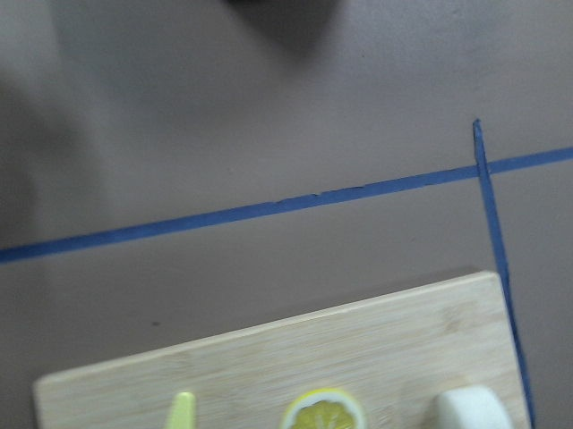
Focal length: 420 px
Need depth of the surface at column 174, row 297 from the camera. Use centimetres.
Approximately 29.8 cm.
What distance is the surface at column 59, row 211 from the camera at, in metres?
Around 0.294 m.
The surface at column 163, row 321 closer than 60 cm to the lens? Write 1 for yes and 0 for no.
1
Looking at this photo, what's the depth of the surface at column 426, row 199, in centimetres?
The depth is 32.6 cm.
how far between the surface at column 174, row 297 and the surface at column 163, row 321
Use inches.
Approximately 0.7 in.
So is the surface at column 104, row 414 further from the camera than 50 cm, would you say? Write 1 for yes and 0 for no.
0
